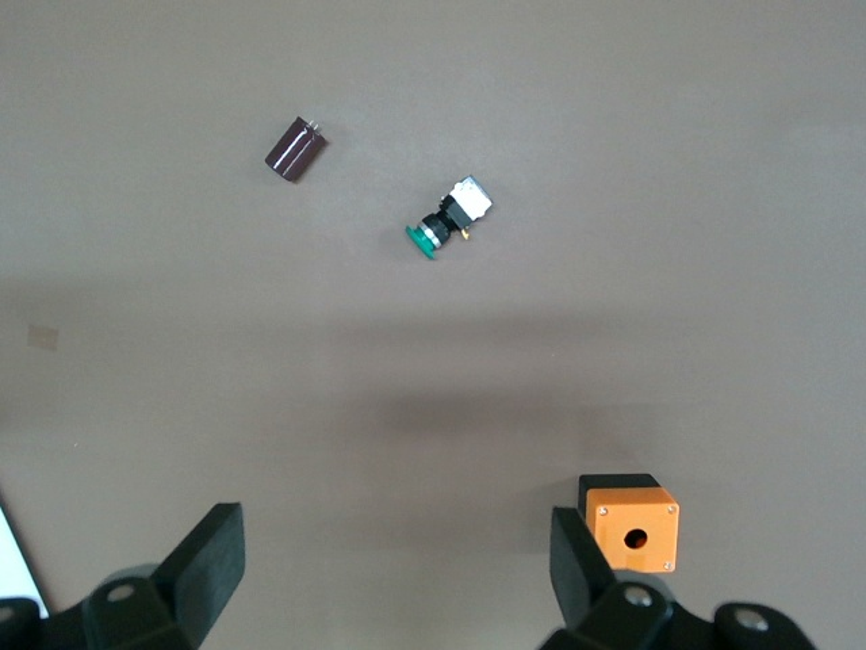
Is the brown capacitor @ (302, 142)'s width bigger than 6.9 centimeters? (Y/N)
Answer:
N.
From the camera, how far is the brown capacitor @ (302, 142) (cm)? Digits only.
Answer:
46.4
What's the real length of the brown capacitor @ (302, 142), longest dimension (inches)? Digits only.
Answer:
2.1
